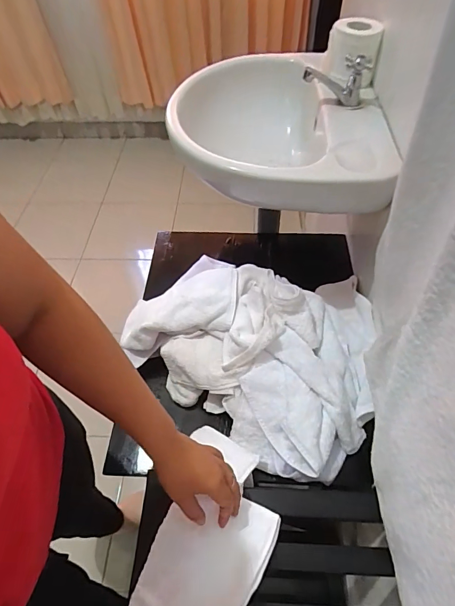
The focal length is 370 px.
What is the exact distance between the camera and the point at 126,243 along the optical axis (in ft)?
7.025

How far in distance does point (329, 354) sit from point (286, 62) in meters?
0.665

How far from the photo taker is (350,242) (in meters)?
0.972

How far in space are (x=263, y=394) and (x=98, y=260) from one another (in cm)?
184.0

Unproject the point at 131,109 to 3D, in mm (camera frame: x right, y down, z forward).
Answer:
(-526, -1065, 2061)

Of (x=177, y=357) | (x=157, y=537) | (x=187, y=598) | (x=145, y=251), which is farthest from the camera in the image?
(x=145, y=251)

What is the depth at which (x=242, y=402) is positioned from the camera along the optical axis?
0.644 metres

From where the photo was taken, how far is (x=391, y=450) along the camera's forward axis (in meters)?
0.485

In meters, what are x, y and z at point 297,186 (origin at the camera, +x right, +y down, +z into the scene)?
(0.115, -0.191, 0.613)

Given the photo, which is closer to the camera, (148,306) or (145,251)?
(148,306)

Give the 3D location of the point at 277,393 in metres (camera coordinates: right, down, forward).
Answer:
(0.085, 0.153, 0.633)

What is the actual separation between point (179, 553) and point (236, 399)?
0.783 ft

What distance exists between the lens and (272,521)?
51.4cm

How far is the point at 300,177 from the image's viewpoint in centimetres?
59.8

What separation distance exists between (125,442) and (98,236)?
1722mm

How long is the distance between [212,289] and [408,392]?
1.233 ft

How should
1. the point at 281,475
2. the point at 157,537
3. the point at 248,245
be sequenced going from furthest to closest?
the point at 248,245, the point at 281,475, the point at 157,537

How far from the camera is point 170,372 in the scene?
694 mm

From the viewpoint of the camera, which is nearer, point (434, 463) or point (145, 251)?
point (434, 463)

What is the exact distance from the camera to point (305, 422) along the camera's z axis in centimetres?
60.4

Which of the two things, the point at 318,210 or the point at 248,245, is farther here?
the point at 248,245

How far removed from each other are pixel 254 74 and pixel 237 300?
468 millimetres

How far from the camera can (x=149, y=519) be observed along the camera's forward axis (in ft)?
1.848
